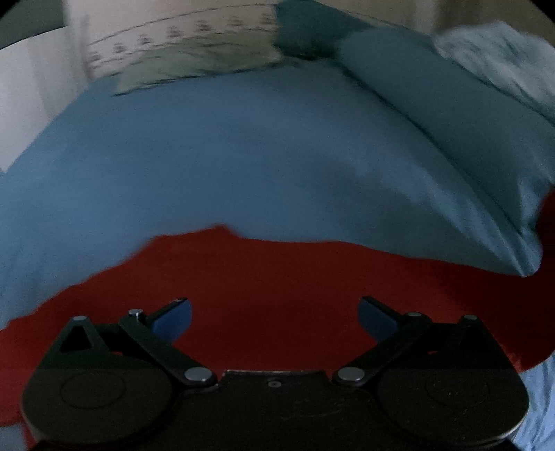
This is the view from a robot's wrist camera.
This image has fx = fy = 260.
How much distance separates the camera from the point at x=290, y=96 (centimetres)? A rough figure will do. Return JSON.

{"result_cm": 57}

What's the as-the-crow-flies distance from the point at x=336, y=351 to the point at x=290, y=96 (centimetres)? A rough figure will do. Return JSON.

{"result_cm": 60}

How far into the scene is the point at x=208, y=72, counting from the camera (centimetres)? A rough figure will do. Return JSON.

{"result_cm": 74}

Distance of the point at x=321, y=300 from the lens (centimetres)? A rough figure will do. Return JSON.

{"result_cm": 23}

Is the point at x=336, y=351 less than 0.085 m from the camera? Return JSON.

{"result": false}

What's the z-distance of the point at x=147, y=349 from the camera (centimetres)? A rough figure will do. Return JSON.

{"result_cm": 7}

